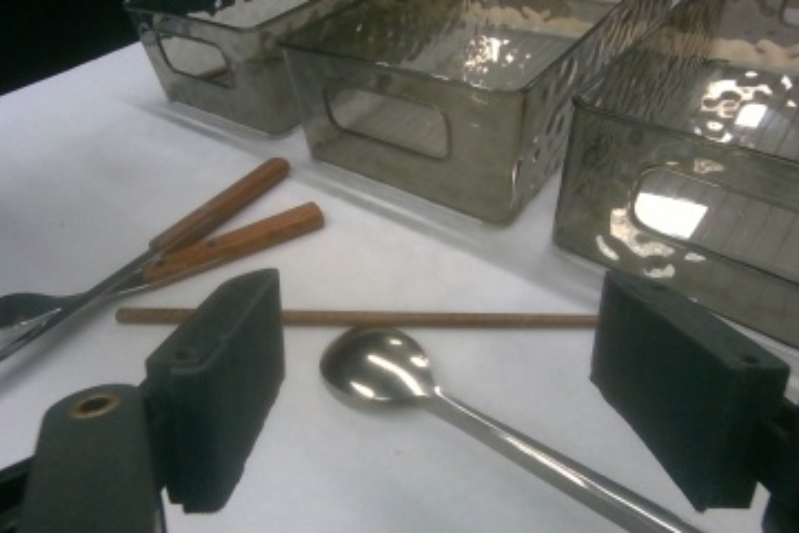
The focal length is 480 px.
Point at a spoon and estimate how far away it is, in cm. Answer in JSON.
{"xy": [373, 363], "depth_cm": 20.6}
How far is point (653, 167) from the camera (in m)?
0.18
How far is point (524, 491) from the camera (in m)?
0.17
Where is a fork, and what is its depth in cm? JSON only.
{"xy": [21, 316], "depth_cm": 22.9}
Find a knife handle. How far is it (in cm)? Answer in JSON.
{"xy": [187, 232], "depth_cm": 26.7}
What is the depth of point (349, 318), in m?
0.22
